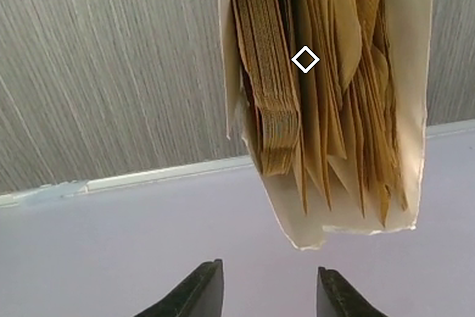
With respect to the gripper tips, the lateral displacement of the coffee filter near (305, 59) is 0.012 metres right.
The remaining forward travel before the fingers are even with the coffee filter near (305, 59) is 0.054 metres.
